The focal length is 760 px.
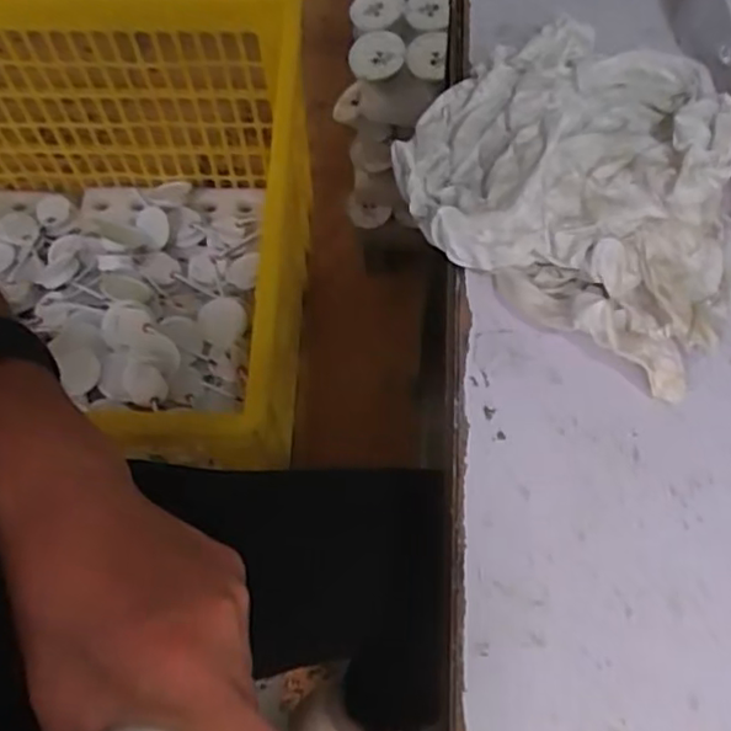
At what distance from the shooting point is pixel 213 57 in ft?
3.386

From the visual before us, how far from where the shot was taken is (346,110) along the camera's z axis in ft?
3.140

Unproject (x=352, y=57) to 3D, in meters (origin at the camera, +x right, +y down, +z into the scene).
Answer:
(-0.015, -0.351, 0.852)

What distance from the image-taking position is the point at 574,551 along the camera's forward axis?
13.05 inches

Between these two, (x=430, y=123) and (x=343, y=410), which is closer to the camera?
(x=430, y=123)

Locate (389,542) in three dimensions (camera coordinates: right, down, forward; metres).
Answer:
(0.017, 0.119, 0.517)

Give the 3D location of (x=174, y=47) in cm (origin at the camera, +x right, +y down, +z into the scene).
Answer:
(-25.7, -42.8, 101.5)

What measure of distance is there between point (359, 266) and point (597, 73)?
852mm

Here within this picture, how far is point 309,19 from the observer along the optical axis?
1.417 m

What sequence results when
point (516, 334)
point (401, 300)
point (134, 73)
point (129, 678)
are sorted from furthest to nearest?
point (401, 300), point (134, 73), point (516, 334), point (129, 678)

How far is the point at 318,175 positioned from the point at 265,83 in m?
0.342

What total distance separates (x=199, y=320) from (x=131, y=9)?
1.373 ft

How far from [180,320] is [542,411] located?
0.828m

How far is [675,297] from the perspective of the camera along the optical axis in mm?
353

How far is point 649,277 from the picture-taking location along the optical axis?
36.3cm

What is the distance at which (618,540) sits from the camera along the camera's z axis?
0.333 metres

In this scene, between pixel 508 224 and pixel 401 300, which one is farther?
pixel 401 300

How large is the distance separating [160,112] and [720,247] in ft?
3.126

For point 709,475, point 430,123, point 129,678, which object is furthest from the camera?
point 430,123

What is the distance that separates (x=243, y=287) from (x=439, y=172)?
0.800 m

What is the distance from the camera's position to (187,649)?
248 mm

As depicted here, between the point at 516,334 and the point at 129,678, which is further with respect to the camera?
the point at 516,334

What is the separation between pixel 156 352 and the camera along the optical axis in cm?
104.8
